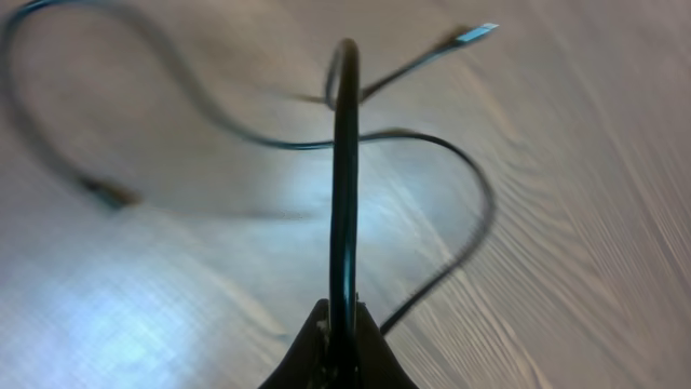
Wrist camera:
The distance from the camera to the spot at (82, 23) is 241 mm.
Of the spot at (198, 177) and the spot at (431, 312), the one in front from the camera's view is the spot at (198, 177).
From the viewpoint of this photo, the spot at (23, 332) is 256 mm away.
